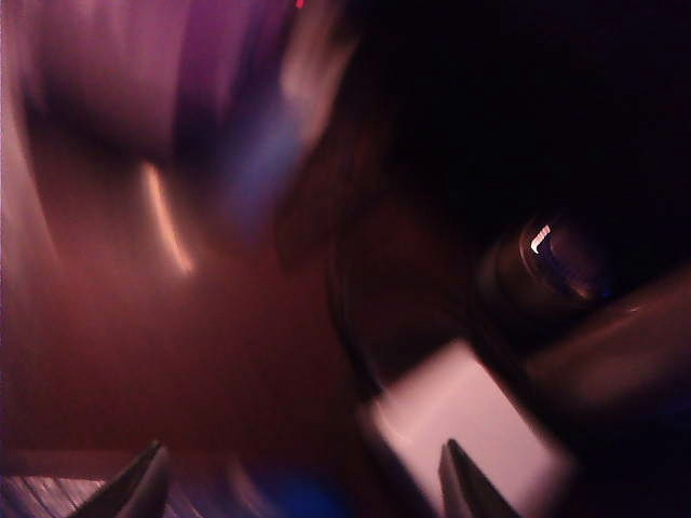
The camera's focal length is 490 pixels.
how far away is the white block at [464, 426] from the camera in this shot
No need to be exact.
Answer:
Around 10 inches.
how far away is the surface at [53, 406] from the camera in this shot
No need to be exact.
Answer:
Around 9 inches.
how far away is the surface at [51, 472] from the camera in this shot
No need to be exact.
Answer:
Around 9 inches.
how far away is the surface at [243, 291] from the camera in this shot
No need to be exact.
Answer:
Around 11 inches.
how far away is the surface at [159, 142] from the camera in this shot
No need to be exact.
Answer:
Around 11 inches.
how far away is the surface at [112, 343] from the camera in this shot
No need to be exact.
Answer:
Around 10 inches.
